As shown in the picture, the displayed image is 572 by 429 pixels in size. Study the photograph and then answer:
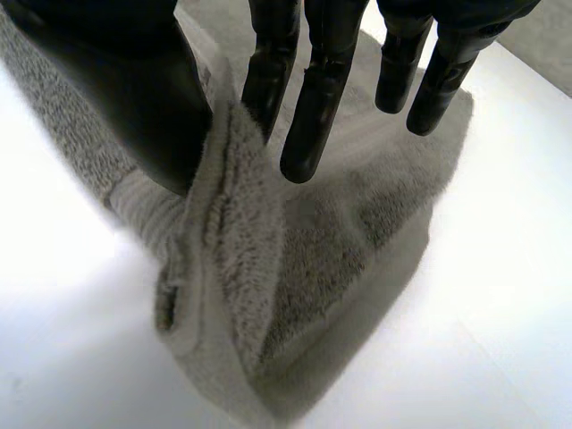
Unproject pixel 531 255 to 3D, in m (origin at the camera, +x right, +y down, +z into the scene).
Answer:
(0.241, 0.042, 0.338)

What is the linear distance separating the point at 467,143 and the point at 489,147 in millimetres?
32

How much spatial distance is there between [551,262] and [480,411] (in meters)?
0.18

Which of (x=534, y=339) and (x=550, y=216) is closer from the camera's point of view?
(x=534, y=339)

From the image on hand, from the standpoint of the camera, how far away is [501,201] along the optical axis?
1.212 feet

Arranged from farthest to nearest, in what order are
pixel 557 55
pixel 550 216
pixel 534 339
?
pixel 557 55
pixel 550 216
pixel 534 339

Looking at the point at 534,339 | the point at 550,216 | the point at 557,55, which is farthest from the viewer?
the point at 557,55

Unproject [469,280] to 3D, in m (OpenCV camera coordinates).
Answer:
(0.163, 0.060, 0.306)

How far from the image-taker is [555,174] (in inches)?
16.42

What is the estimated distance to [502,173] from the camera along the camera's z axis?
15.54 inches

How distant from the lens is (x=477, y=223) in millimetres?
344

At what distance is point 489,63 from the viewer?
53.8cm

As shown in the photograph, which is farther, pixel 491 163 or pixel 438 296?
pixel 491 163

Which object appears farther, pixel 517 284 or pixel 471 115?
pixel 471 115

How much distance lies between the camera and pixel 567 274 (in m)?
0.33

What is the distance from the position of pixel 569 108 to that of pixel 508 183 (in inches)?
9.82

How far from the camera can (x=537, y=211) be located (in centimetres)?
37.4

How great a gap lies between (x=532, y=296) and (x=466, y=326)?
0.268 feet

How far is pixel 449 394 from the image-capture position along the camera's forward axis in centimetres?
24.9

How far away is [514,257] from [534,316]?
0.06 meters

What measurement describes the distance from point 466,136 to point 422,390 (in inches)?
11.64

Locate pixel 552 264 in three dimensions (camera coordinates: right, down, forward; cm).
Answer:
(26.2, 5.1, 33.8)

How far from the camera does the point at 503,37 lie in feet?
1.96
